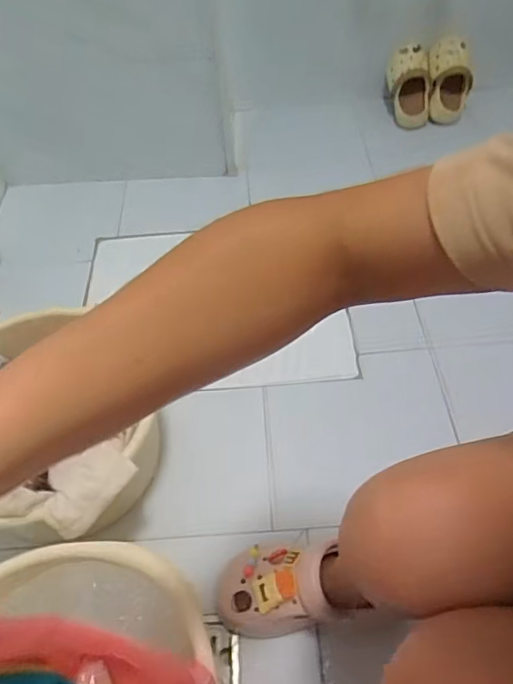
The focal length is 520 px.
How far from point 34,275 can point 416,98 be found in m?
1.047

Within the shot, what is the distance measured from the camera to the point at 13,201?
49.28 inches

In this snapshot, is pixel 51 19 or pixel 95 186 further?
pixel 95 186

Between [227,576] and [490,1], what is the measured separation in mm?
1466

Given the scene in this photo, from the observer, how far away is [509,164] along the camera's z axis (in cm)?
22.1

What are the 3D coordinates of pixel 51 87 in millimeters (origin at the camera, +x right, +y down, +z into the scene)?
(-476, -590, 1208)

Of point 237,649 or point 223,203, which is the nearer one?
point 237,649

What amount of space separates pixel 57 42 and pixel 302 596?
1.116 meters

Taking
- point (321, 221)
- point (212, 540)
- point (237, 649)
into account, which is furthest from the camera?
point (212, 540)

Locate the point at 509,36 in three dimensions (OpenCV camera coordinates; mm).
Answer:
(708, -853, 1453)

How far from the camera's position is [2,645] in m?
0.226

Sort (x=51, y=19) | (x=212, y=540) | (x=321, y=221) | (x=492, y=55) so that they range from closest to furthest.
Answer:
(x=321, y=221) → (x=212, y=540) → (x=51, y=19) → (x=492, y=55)

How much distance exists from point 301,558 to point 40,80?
3.717ft

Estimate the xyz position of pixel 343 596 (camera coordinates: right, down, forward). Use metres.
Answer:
(0.101, 0.295, 0.603)

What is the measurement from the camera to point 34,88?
1.174 metres

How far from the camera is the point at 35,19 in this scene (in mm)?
970

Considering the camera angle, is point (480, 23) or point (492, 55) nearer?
point (480, 23)

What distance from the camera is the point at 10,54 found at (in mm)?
1040

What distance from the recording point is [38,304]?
114.0cm

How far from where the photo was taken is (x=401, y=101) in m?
1.342

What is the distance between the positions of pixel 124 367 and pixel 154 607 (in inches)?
19.25

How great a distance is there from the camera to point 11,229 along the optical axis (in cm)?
125.0

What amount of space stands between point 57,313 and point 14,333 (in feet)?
0.227
